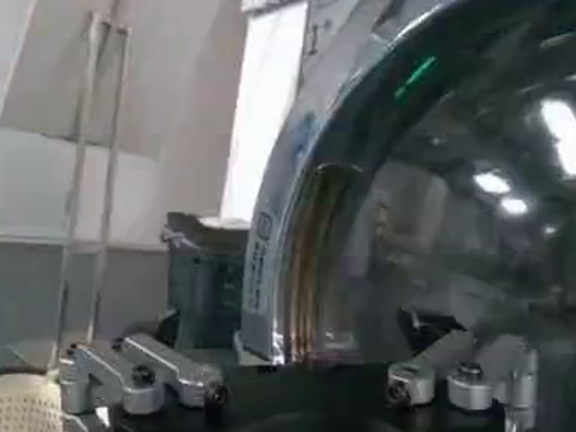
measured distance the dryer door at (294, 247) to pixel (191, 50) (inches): 52.2
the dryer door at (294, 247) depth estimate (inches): 20.3
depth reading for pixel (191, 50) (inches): 65.2
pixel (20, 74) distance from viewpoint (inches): 51.1
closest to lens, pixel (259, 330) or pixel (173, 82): pixel (259, 330)
